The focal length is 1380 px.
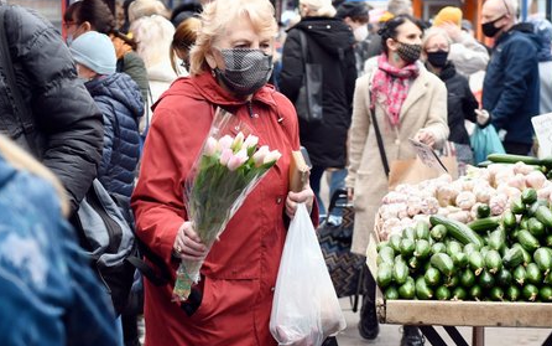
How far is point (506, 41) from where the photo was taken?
10.6m

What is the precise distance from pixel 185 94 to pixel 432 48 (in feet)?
18.9

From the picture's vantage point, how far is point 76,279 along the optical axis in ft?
7.16

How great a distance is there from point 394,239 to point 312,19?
18.7ft

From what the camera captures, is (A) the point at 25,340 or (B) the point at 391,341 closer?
(A) the point at 25,340

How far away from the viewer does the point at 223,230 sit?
4306 mm

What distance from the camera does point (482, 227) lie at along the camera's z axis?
15.0ft

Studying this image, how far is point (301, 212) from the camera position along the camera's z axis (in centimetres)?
441

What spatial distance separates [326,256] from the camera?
8934 millimetres

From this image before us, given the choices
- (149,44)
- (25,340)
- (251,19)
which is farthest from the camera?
(149,44)

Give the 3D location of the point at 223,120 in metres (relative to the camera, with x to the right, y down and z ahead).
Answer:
(-0.17, -0.17, 4.40)

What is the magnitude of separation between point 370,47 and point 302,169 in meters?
11.8

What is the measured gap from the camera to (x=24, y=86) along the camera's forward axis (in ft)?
14.6

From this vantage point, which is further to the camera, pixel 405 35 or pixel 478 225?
pixel 405 35

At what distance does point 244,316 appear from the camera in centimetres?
436

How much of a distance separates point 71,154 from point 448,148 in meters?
4.19

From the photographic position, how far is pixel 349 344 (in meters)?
8.81

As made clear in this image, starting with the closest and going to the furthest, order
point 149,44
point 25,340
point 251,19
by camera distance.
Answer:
point 25,340, point 251,19, point 149,44

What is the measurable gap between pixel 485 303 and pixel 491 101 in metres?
6.88

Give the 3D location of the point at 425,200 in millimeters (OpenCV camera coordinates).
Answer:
(535, 98, 4982)

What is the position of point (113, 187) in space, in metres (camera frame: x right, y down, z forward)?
(-0.79, 0.07, 6.70)

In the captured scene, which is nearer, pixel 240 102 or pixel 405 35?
pixel 240 102

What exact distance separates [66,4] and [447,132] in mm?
3773
